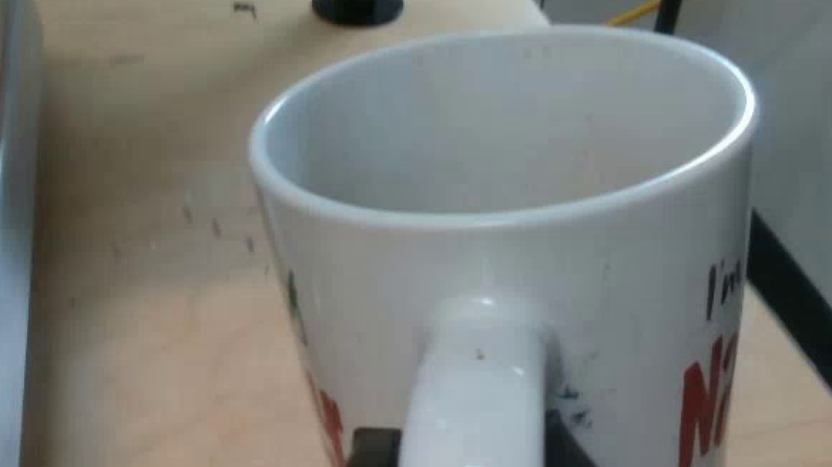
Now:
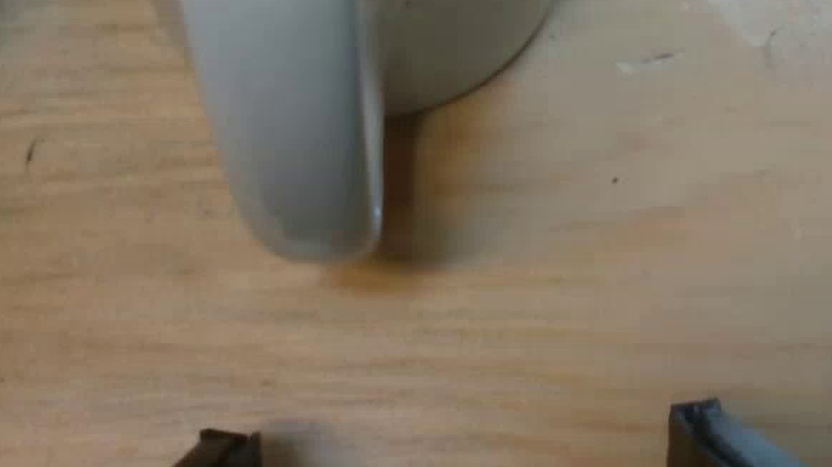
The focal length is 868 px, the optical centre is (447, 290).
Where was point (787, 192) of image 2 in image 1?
out of view
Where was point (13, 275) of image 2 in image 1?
out of view
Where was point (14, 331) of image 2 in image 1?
out of view
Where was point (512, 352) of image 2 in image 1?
out of view
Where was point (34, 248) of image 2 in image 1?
out of view
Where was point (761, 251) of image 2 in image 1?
out of view
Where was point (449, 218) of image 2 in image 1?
out of view
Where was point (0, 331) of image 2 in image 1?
out of view
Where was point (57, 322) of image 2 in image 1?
out of view
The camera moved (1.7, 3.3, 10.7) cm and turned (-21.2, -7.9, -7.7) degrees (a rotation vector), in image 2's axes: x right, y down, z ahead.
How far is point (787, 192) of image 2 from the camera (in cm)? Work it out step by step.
Same point in image 1: out of view, so can't triangulate
Estimated depth ~ 15.2 cm
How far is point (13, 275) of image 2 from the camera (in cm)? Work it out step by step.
Same point in image 1: out of view, so can't triangulate
Estimated depth ~ 14.4 cm
